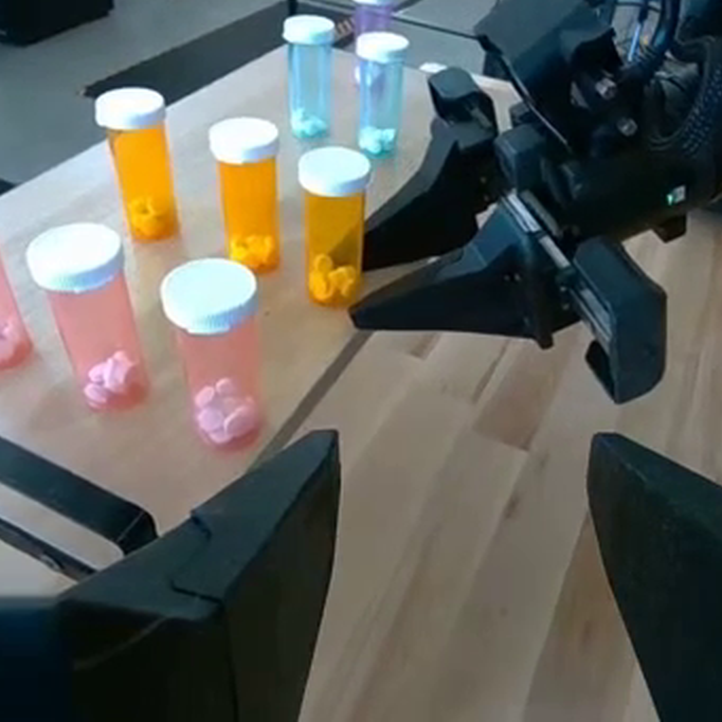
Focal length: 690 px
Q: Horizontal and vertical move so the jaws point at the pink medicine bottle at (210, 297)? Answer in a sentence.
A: I'd say 6.9 centimetres to the left and 0.1 centimetres up.
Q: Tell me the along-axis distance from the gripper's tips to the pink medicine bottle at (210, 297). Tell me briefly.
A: About 9.4 centimetres along the axis.
